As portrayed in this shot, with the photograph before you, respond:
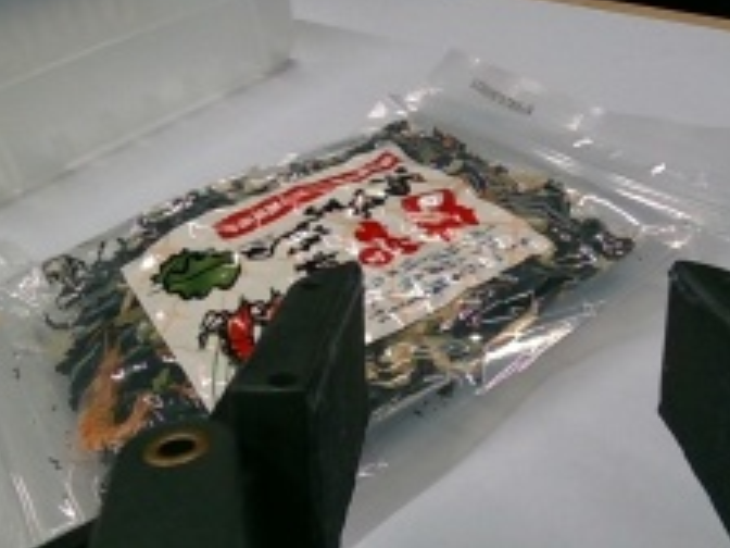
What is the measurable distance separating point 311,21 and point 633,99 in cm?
25.1

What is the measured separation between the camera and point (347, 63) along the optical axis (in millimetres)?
430

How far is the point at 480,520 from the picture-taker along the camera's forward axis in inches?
6.81

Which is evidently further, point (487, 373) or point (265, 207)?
point (265, 207)

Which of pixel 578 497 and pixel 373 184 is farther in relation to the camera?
pixel 373 184

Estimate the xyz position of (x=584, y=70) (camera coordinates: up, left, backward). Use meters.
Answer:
(0.114, -0.123, -0.381)

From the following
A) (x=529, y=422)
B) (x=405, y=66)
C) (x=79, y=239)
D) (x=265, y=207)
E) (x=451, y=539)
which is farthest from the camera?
(x=405, y=66)

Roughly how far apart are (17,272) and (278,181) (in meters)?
0.099

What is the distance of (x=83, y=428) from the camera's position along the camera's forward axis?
0.207m

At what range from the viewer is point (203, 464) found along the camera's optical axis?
2.67 inches

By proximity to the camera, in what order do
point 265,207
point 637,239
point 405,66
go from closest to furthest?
point 637,239
point 265,207
point 405,66

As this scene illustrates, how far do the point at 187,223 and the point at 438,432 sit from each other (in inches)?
5.03

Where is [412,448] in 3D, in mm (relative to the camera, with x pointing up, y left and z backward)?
(-48, -14, -194)

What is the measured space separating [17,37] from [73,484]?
1.117ft

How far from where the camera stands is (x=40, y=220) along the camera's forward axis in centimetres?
33.3

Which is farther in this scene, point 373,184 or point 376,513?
point 373,184

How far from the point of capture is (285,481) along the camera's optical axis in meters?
0.074

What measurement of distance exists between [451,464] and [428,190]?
112mm

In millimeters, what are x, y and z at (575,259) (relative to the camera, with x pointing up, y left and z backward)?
(5, -69, -224)

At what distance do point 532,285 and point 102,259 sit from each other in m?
0.154

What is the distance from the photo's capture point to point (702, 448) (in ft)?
0.280

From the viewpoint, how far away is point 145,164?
36.0 centimetres

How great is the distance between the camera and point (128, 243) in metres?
0.269
